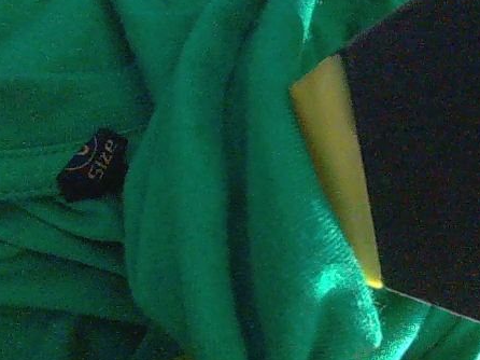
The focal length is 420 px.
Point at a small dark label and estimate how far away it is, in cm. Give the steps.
Location: (95, 172)
Edges: (70, 201), (126, 140)
Span in the image = √((126 - 70)² + (201 - 140)²) = 83 px
True span ≈ 1.9 cm
Depth = focal length × true span / span in the image = 420 × 1.9 / 83 = 9.6 cm
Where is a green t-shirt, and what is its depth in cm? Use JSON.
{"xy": [219, 260], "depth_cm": 6.9}
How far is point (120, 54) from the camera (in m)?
0.10
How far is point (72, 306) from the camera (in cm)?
10.2
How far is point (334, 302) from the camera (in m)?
0.07
